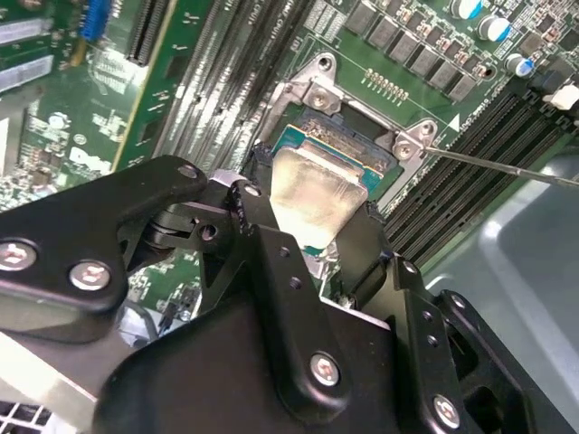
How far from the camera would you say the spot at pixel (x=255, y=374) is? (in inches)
roughly 2.4 inches
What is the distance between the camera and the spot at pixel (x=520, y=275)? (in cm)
roughly 16.5 centimeters
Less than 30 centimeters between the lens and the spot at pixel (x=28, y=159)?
yes
